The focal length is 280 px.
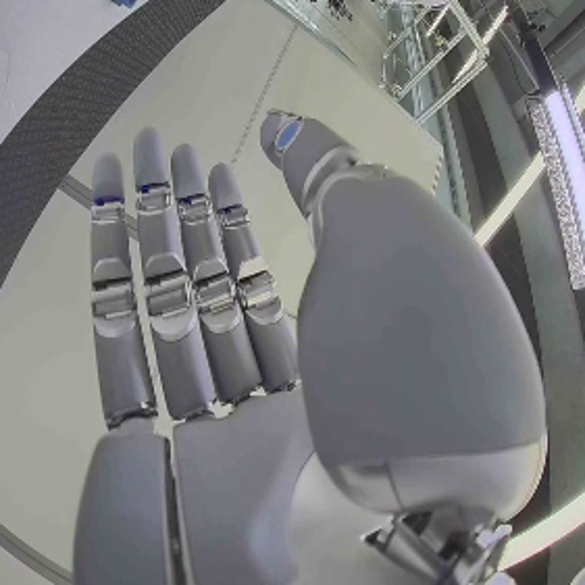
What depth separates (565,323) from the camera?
4.117 ft

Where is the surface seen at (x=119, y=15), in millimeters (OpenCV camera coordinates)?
(-169, -193, 178)

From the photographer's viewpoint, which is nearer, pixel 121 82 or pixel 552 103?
pixel 121 82

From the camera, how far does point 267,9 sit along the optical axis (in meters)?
0.84

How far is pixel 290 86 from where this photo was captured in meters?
0.96

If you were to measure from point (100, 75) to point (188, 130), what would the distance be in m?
0.81

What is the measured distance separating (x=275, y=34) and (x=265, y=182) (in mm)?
478

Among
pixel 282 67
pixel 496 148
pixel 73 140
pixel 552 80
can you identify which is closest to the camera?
pixel 73 140

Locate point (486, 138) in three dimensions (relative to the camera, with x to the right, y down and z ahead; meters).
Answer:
(1.646, -0.983, 1.850)

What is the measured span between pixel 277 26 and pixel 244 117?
32.6 centimetres

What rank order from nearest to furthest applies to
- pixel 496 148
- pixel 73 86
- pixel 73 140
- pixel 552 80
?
1. pixel 73 86
2. pixel 73 140
3. pixel 552 80
4. pixel 496 148

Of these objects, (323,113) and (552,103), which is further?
(323,113)

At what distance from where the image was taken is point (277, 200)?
105.7cm

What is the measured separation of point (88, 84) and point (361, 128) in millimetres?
1064

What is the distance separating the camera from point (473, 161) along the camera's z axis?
1919 mm

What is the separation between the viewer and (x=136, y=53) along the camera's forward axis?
0.26 metres

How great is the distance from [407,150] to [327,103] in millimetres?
416

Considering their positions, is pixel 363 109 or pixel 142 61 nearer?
pixel 142 61

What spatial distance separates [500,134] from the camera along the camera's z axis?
1754mm

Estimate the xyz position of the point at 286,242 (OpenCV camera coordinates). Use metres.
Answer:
(-0.025, -0.157, 1.114)

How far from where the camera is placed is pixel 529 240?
1.51m

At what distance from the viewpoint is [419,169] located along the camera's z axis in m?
1.17

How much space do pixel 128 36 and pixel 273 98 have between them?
2.799 ft
